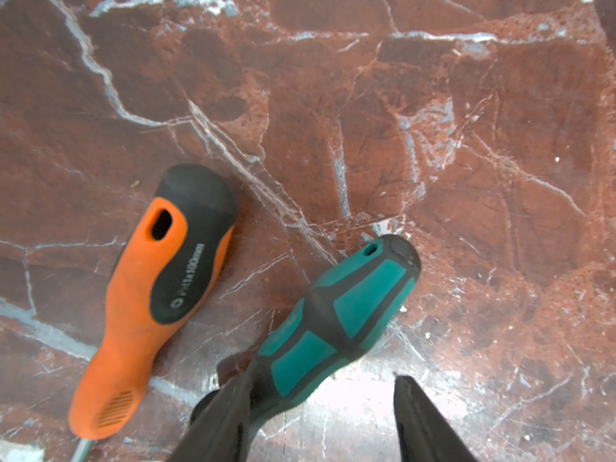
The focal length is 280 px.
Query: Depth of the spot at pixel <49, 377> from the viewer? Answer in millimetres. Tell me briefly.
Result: 122 millimetres from the camera.
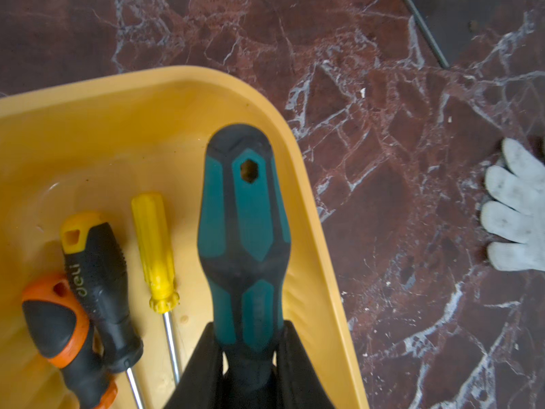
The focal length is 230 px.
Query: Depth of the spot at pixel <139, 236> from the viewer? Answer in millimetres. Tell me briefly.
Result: 126 millimetres from the camera.
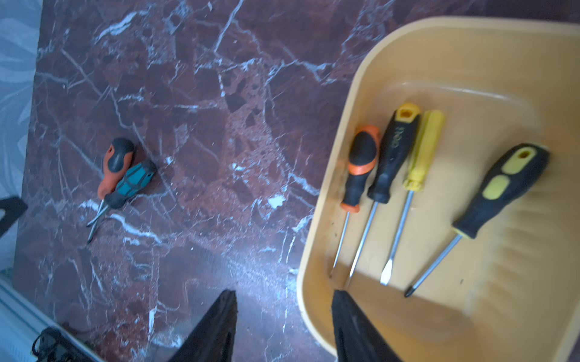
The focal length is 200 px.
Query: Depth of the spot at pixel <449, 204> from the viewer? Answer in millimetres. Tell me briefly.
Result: 192 millimetres from the camera.
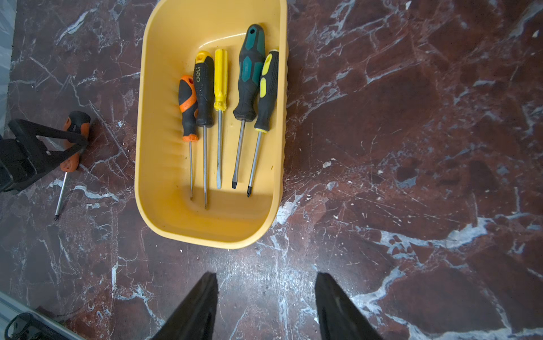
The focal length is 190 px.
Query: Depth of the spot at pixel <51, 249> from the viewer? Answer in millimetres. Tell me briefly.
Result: 360 millimetres from the camera.
